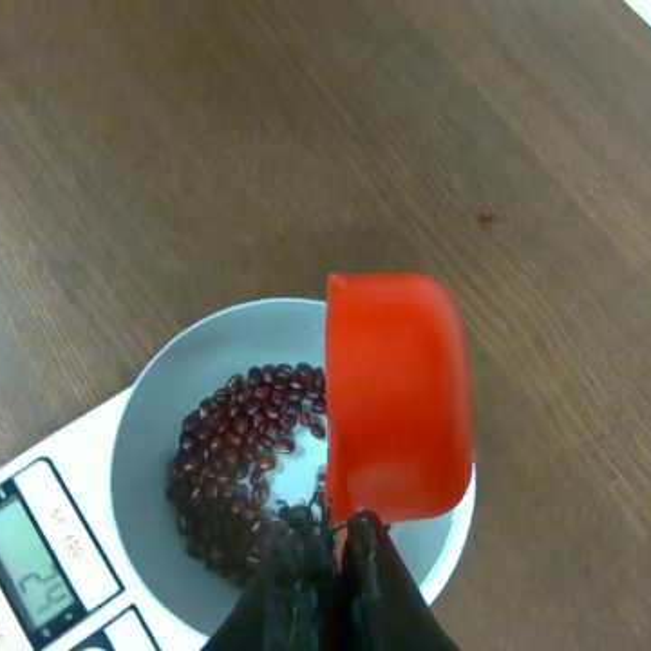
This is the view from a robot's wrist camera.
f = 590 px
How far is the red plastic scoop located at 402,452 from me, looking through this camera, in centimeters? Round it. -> 11 centimeters, roughly.
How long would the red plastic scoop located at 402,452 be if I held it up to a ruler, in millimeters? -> I'd guess 49 millimeters.
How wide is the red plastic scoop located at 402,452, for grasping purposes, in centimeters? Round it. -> Something like 3 centimeters.
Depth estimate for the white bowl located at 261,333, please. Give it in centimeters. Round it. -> It's about 23 centimeters away.
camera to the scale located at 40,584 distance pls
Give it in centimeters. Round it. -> Roughly 24 centimeters.
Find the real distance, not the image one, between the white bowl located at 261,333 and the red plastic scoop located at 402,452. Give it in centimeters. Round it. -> About 13 centimeters, straight-line.
